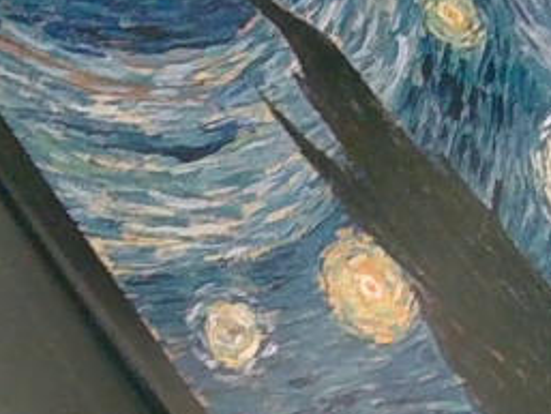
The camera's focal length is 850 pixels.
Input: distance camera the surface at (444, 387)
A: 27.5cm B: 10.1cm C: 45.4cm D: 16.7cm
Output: B
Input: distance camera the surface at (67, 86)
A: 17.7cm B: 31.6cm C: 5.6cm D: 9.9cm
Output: D
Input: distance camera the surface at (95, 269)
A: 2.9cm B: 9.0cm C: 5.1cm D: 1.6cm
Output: B
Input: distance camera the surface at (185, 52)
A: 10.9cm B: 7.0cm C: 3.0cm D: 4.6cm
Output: A
